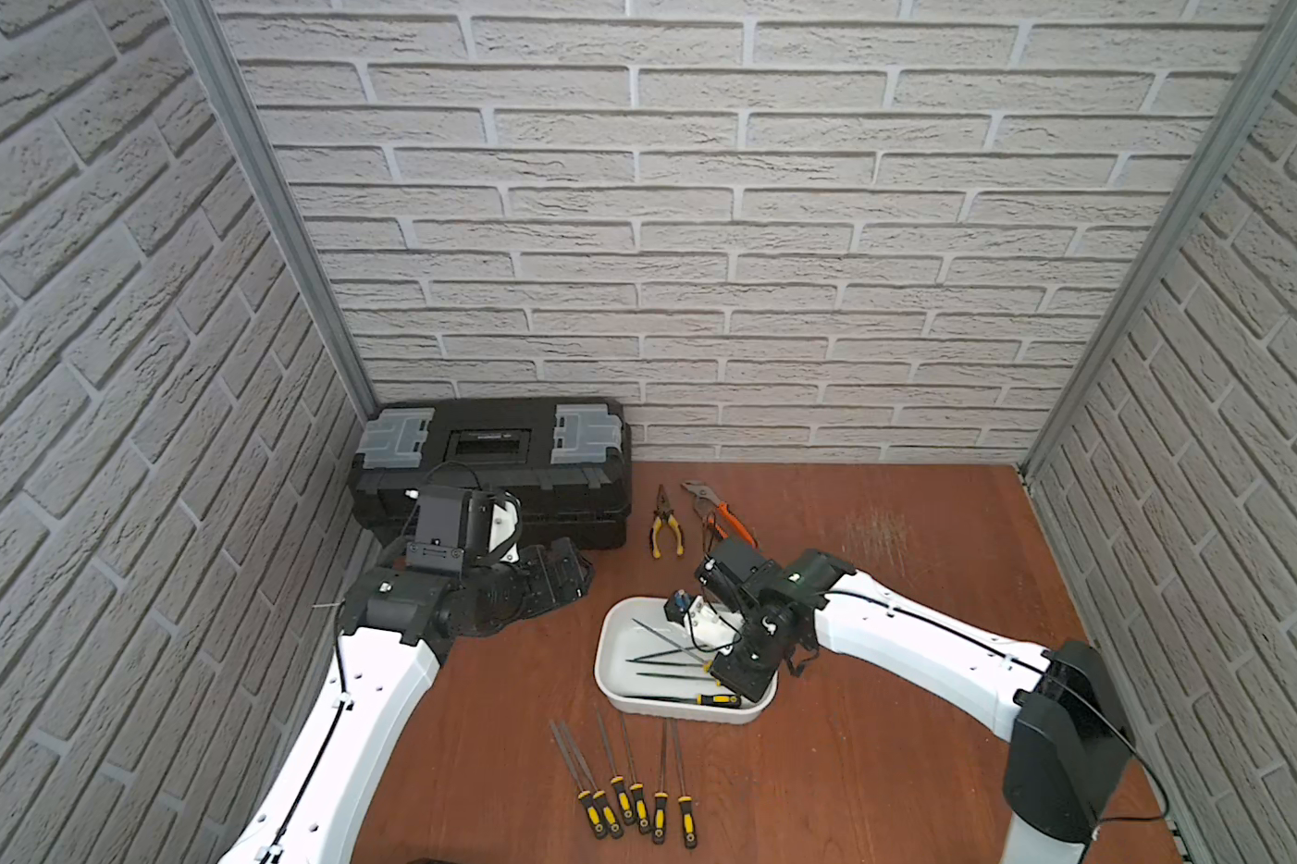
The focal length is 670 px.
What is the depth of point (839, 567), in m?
0.613
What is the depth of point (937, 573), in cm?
109.2
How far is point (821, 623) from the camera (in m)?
0.580
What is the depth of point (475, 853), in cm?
82.1
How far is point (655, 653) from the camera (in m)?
0.983
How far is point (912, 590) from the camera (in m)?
1.062
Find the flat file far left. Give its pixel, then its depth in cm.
(588, 801), 84.8 cm
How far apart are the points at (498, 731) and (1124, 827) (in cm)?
81.9
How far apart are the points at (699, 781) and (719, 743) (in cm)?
5.8
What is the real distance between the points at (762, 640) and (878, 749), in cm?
34.0
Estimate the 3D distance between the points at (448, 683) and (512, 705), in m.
0.104
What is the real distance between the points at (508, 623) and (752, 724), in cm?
40.7
